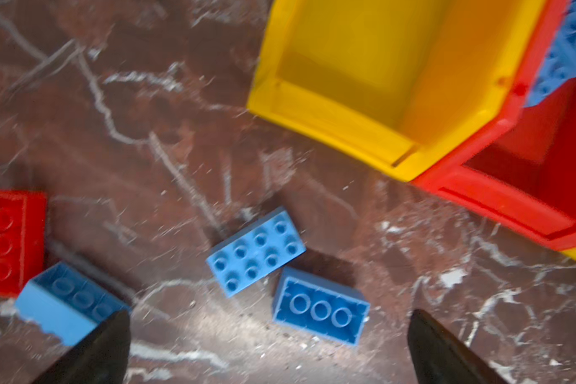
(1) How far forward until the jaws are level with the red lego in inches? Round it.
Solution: 3 inches
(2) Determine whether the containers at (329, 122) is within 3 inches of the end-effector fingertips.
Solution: No
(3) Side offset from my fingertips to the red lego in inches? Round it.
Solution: 7 inches left
